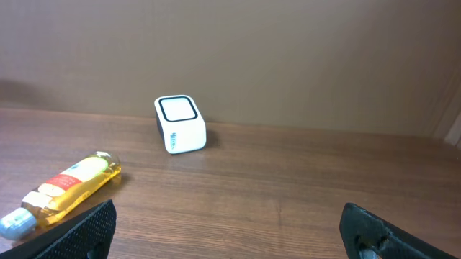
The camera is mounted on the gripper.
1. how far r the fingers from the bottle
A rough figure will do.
31 cm
